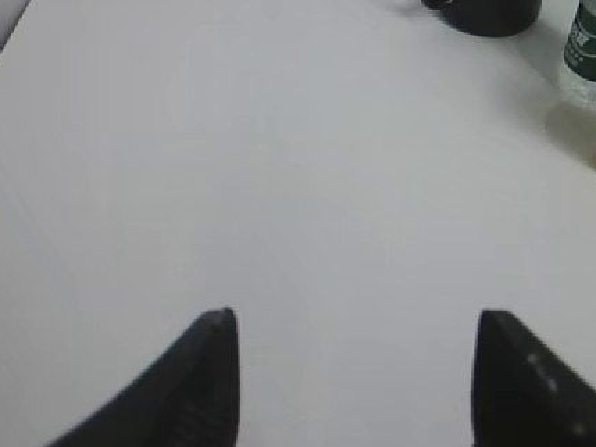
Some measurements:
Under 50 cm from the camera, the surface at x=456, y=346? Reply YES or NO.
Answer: YES
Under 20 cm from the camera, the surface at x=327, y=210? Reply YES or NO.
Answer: NO
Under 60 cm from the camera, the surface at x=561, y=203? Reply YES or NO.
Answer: YES
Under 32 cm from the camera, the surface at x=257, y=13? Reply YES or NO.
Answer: NO
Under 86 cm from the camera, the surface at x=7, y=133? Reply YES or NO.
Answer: YES
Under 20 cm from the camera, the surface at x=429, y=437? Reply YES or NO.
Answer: NO
